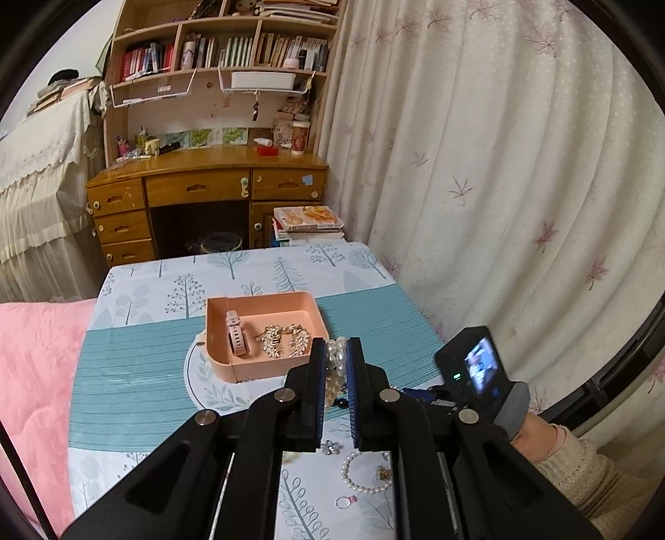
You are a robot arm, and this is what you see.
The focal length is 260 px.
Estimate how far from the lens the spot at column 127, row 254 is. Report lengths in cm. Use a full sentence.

The spot at column 127, row 254 lies at roughly 98.7 cm from the camera.

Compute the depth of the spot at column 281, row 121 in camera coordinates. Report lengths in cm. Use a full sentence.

The range from the camera to the spot at column 281, row 121 is 122.2 cm.

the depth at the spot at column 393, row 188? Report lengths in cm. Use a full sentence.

The image puts the spot at column 393, row 188 at a depth of 70.2 cm.

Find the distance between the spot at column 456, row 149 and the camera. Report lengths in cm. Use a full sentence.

The image puts the spot at column 456, row 149 at a depth of 43.3 cm.

